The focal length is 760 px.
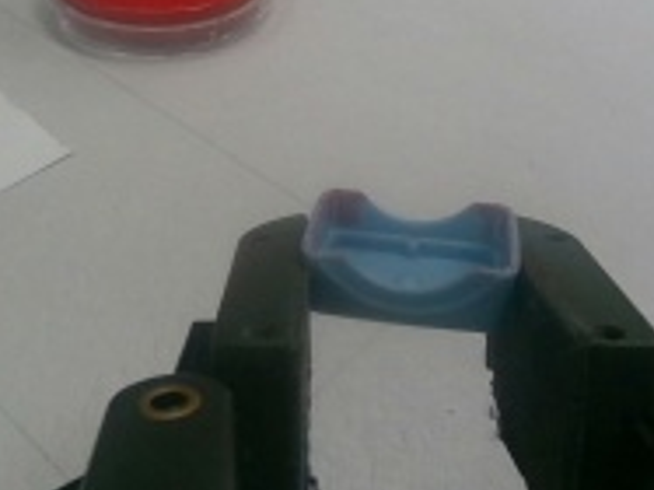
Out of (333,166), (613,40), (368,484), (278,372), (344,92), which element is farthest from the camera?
(613,40)

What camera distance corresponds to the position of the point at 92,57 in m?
0.253

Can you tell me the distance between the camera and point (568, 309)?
0.071 m

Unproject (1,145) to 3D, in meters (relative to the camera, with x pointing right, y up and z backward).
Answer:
(-0.094, 0.029, -0.219)

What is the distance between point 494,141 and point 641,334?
0.172m

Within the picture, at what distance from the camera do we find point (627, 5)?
0.299m

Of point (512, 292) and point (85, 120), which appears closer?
point (512, 292)

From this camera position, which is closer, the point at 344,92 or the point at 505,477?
the point at 505,477

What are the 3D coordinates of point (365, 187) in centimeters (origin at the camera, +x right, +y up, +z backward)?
(1.1, 1.6, -21.5)

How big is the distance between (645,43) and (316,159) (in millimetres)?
142

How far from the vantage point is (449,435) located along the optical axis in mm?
162

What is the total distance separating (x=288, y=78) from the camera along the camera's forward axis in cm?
25.1

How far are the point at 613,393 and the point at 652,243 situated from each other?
15.3 cm

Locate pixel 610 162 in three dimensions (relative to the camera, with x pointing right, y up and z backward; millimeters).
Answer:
(86, 25, -229)

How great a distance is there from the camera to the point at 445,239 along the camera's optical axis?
0.083 metres

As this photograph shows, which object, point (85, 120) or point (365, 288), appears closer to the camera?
point (365, 288)

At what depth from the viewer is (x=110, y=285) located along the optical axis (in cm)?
18.6

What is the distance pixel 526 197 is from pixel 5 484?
150mm

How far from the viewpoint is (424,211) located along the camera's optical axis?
210 millimetres

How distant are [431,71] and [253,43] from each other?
6.2 cm

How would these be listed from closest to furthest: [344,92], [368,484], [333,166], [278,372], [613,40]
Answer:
[278,372] < [368,484] < [333,166] < [344,92] < [613,40]

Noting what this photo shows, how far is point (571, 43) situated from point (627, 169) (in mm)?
70

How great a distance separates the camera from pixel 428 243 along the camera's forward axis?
0.272 feet
